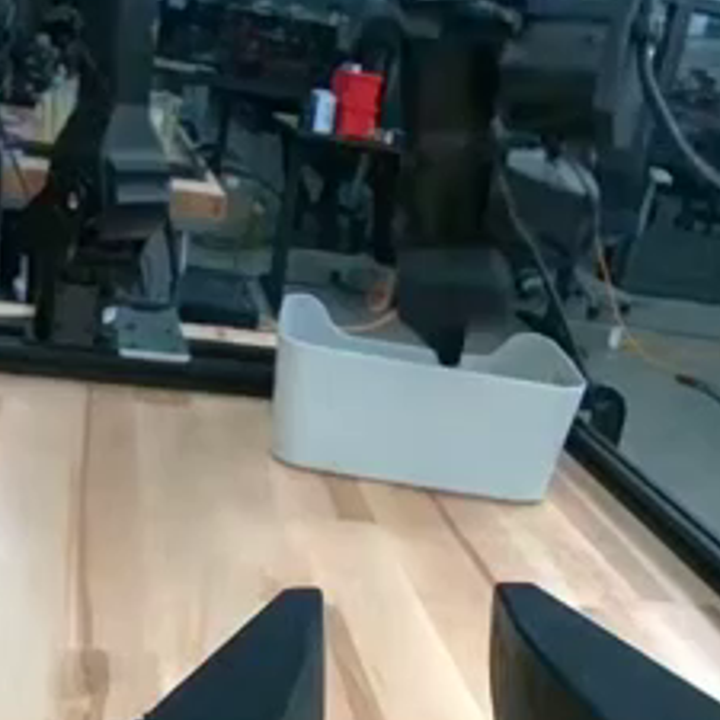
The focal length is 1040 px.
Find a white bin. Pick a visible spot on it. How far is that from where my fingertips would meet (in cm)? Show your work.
Where the fingertips would meet: at (437, 651), depth ≈ 10.9 cm
White bin: at (388, 420), depth ≈ 63.8 cm
Forward = object depth - fingertip depth = 63.8 - 10.9 = 52.9 cm
Right of the fingertips ≈ 2.2 cm
Down from the fingertips ≈ -5.1 cm
Distance = sqrt(forward^2 + right^2 + down^2) = sqrt(52.9^2 + 2.2^2 + (-5.1)^2) = 53.2 cm
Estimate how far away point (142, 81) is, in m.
0.678
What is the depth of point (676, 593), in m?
0.582
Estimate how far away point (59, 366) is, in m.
0.735
